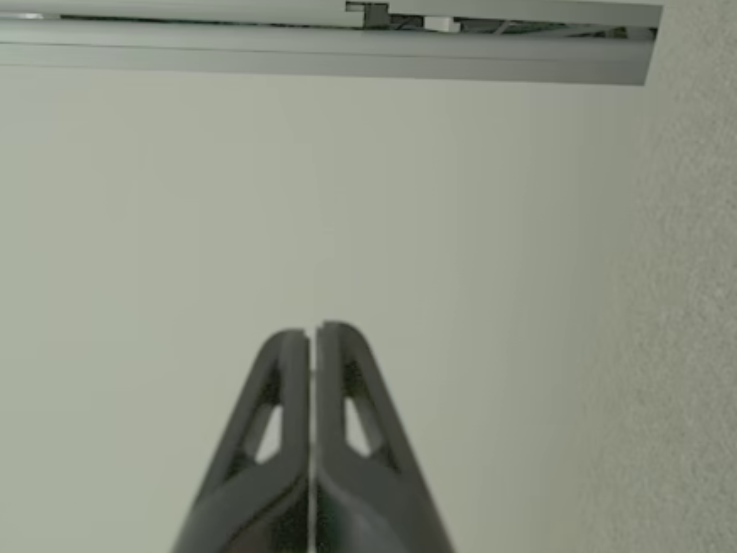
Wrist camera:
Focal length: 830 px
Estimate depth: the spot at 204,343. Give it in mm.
I'd say 571 mm.

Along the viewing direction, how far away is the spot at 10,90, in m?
Approximately 0.463 m.

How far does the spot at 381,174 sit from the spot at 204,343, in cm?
Best guess: 17.1 cm.

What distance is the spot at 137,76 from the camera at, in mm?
465 mm.

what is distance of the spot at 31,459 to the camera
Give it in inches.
I'd estimate 24.5 in.

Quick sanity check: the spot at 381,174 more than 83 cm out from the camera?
No.

